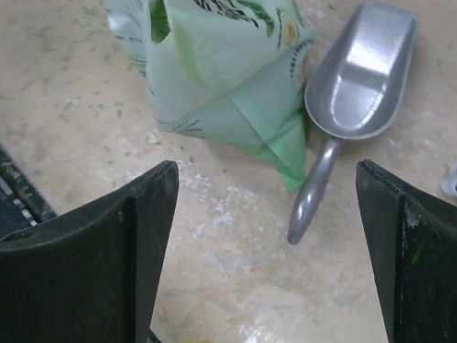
Prompt: How far am I from the pale green bag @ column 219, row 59, measured at the fingertips, in centimeters?
Response: Around 10.5 cm to the pale green bag.

Prompt: Align with the grey scoop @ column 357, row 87: left or right?
Response: Easy: right.

Prompt: How far forward of the tool tip is the grey scoop, along the tool axis, in centimeters?
Response: About 17.5 cm, forward only.

